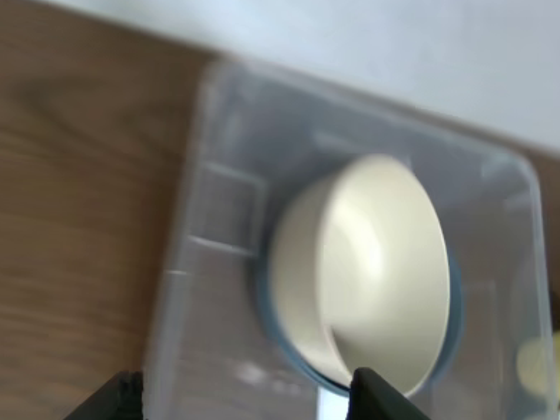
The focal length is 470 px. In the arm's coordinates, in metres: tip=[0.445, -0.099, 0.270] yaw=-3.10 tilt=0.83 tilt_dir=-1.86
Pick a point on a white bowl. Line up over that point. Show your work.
White bowl: pixel (357, 264)
Where the gripper would land: (108, 384)
Offset right in the image ≈ 0.201 m
Offset up in the image ≈ 0.102 m
Image right, in the arm's axes = (cos(yaw), sin(yaw)) = (cos(-3.10), sin(-3.10)) = (-0.999, -0.042)
Image up, in the arm's axes = (-sin(yaw), cos(yaw)) = (0.042, -0.999)
Move = offset right × image right + offset up × image up = 0.201 × (-0.999, -0.042) + 0.102 × (0.042, -0.999) = (-0.197, -0.110) m
Target = tip + move = (0.445, -0.099) + (-0.197, -0.110) = (0.248, -0.209) m
Distance to move = √((-0.197)² + (-0.110)²) = 0.226 m
Already lined up (within 0.02 m)? 0.226 ≥ 0.02, so no
